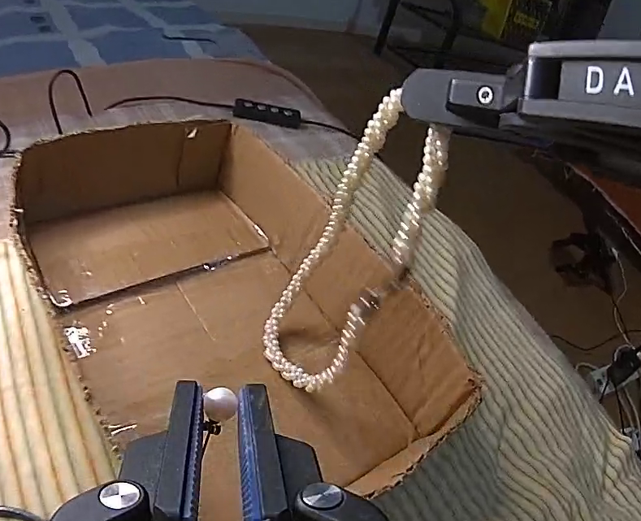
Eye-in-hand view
From the lens, the open cardboard box at 410,409 is about 28.5 centimeters away.
A straight line from the open cardboard box at 410,409 to the pearl earring at 219,405 would be 19.0 centimeters long.
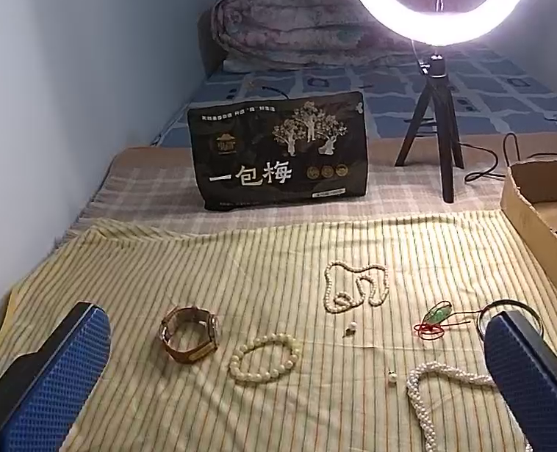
From the lens, the black printed bag at 281,152 is about 61.0 centimeters away.
A straight line from the spot at 437,315 to the gold watch at 189,333 would be 24.8 centimeters long.
